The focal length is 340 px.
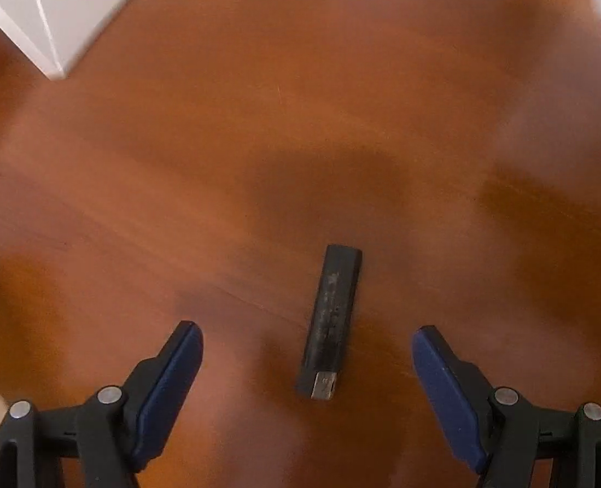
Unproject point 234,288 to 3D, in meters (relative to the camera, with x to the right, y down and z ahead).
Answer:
(-0.038, 0.026, 0.194)

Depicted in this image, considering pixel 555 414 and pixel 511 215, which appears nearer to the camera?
pixel 555 414

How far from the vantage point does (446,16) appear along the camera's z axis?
223mm

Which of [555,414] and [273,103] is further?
[273,103]

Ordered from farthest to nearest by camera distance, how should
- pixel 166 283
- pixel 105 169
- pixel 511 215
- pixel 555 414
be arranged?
pixel 105 169, pixel 166 283, pixel 511 215, pixel 555 414

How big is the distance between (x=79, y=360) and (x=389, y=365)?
210mm

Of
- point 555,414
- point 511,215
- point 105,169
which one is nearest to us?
point 555,414

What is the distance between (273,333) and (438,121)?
0.170 m

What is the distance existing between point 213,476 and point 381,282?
15.5 cm

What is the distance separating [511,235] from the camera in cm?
17.1

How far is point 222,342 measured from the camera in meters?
0.186

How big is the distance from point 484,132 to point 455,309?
11.9 centimetres

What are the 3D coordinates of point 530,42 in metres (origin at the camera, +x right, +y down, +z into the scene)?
(0.202, -0.176, 0.204)

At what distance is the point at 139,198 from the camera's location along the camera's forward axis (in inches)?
8.71

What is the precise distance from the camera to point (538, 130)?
0.184 metres

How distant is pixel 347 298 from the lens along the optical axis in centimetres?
17.3

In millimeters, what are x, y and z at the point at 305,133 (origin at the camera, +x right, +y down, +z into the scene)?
(3, -72, 213)

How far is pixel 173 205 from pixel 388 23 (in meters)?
0.223

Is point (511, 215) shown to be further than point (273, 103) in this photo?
No

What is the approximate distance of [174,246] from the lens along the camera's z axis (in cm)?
20.8

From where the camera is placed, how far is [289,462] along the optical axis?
16.1 centimetres

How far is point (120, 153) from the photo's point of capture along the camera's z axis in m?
0.234

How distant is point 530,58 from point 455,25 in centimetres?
7.0
